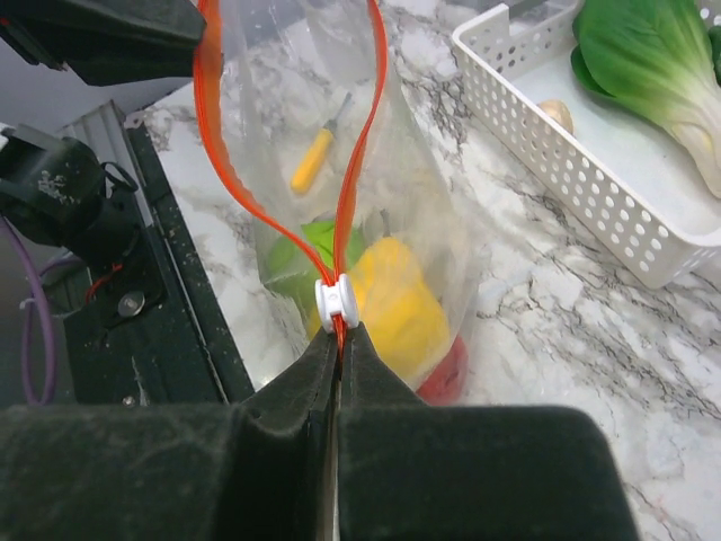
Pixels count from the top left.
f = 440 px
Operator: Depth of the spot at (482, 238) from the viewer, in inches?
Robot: 15.6 inches
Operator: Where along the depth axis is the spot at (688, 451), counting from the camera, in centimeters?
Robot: 28.3 centimeters
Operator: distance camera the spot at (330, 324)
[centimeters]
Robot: 13.3 centimeters
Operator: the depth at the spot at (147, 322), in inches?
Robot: 17.1 inches
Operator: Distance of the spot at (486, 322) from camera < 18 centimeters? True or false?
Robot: false
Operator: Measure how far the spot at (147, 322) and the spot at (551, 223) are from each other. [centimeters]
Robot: 39.3 centimeters
